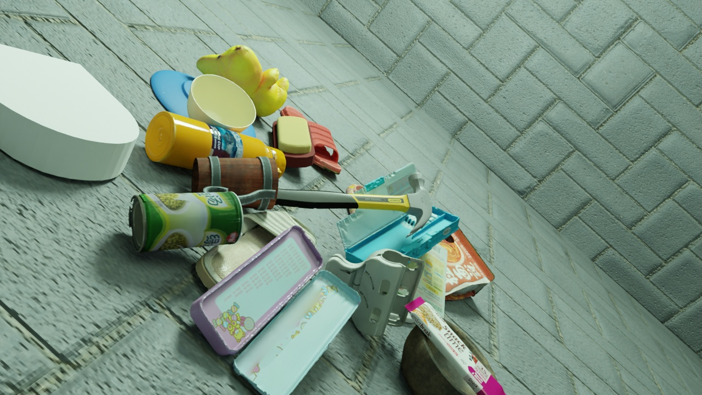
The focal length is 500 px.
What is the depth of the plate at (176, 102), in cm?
97.5
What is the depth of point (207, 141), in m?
0.773
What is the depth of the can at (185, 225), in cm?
60.5
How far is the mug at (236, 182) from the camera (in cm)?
72.3
